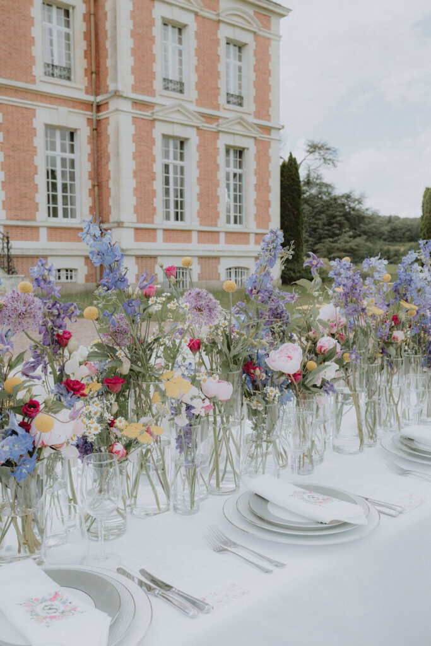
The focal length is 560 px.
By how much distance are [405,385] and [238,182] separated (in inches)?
505

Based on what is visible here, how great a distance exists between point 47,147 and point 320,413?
1160 cm

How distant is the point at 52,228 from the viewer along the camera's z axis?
11.4 meters

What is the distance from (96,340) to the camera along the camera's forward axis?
1.25m

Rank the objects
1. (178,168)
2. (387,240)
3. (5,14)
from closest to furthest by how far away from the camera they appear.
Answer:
(5,14) → (178,168) → (387,240)

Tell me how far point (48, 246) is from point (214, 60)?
608 cm

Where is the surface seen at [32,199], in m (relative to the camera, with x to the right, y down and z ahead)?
(-3.68, -2.49, 11.18)

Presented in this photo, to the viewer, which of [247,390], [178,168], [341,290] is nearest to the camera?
[247,390]

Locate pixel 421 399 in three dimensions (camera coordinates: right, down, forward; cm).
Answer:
(66, 24, 177)

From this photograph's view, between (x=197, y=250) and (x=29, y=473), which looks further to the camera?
(x=197, y=250)

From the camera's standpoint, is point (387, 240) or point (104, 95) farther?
point (387, 240)

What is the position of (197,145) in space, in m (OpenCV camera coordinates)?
(-0.41, -4.14, 12.96)

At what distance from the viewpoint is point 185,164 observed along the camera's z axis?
42.7 feet

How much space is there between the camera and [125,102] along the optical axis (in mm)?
11602

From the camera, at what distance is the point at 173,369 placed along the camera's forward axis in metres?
1.21

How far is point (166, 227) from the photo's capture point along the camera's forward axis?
12406 mm

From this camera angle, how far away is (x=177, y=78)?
42.2 ft

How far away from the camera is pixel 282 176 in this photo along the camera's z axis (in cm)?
1614

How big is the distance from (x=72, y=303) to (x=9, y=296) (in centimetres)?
11

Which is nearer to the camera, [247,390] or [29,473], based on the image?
[29,473]

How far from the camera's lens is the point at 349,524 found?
1055 millimetres

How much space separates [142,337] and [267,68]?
14.7 meters

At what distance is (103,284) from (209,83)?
13323 mm
